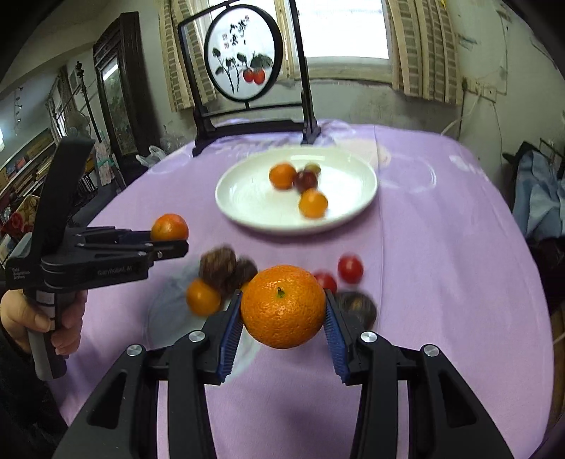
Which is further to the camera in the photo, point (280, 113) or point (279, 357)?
point (280, 113)

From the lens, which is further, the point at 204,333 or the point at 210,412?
the point at 210,412

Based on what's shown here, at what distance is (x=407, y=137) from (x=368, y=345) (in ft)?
1.890

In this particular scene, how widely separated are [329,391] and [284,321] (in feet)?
0.357

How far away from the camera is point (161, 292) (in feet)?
0.793

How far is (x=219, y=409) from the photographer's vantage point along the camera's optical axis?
5.54 inches

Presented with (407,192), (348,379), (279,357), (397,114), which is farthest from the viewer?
(397,114)

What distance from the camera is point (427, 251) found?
0.225 meters

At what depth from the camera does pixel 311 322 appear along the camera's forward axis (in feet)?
0.314

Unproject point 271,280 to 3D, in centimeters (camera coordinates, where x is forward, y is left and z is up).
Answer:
(10.3, 0.6, -1.9)

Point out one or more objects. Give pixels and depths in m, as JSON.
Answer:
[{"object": "black framed screen", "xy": [247, 70], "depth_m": 0.421}]

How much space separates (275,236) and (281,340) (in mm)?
199

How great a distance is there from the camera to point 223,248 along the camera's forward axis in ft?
0.669

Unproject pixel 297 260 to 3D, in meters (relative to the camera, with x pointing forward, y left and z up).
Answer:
(0.253, -0.016, -0.022)

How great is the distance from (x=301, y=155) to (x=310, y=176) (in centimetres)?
12.5

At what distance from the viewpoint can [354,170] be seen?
353 mm

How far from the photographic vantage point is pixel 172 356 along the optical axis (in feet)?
0.203

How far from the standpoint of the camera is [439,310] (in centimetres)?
17.1
